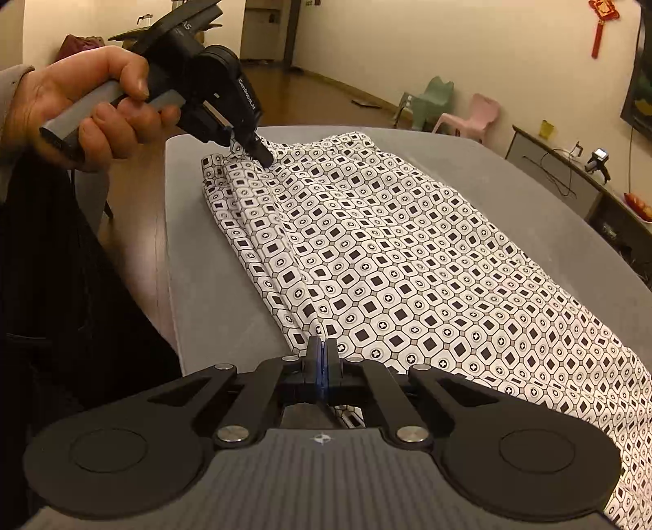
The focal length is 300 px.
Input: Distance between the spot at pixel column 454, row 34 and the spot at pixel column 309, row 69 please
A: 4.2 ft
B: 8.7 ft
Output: B
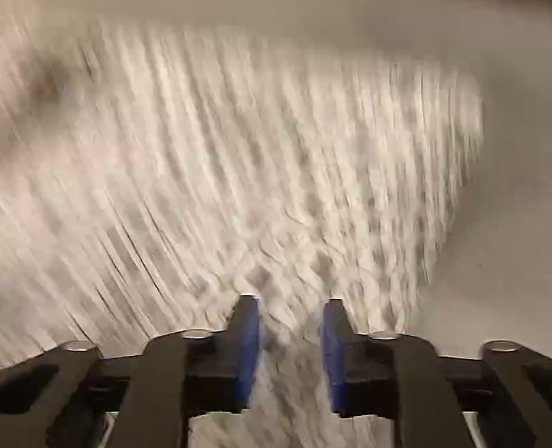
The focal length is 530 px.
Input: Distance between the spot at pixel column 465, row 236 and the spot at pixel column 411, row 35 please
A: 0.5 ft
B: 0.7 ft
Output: B
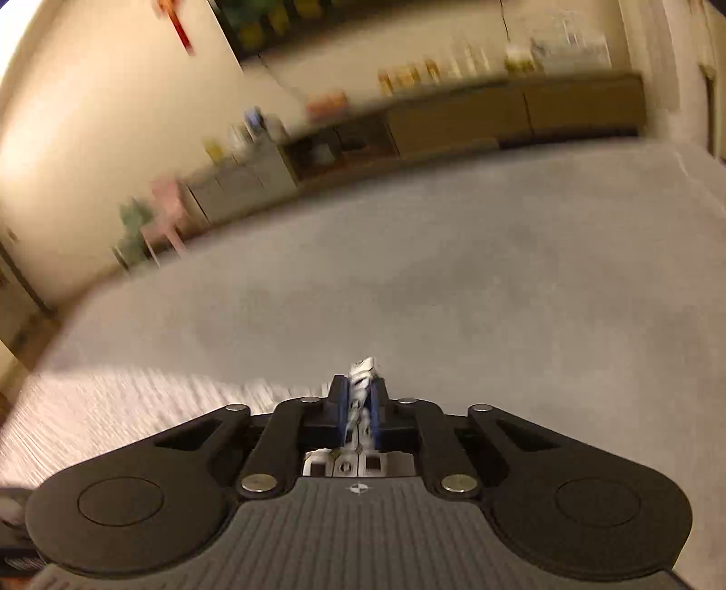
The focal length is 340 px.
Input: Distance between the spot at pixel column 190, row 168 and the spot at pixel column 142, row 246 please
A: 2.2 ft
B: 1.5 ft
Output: A
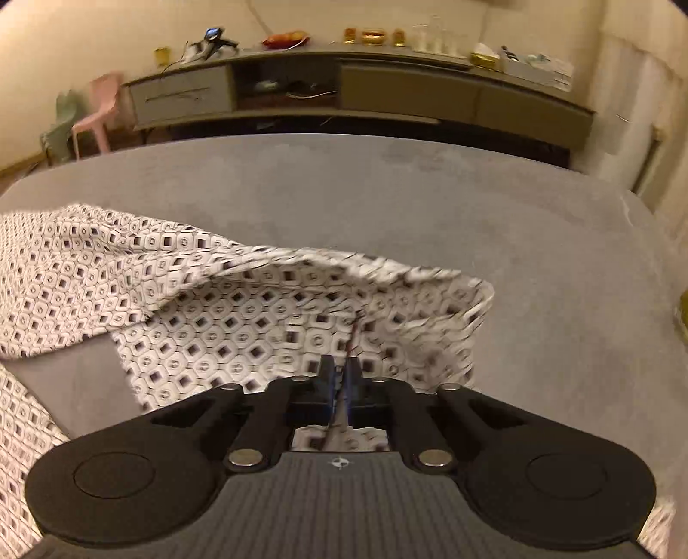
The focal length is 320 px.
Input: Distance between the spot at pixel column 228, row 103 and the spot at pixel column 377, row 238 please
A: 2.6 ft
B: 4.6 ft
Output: B
